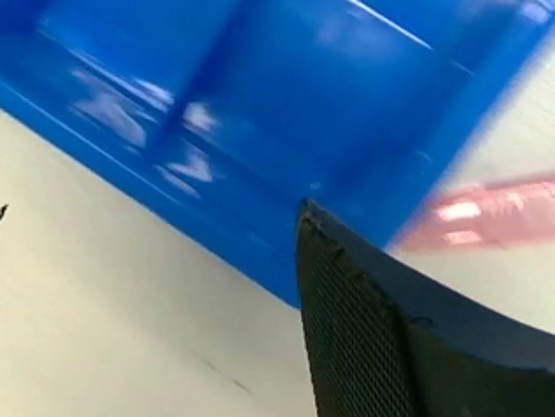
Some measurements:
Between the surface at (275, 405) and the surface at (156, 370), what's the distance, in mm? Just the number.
62
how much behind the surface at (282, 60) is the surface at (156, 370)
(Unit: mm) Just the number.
55
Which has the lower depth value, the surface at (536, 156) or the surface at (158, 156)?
surface at (158, 156)
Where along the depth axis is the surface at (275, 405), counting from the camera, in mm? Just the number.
356
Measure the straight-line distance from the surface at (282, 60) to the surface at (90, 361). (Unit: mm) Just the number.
187
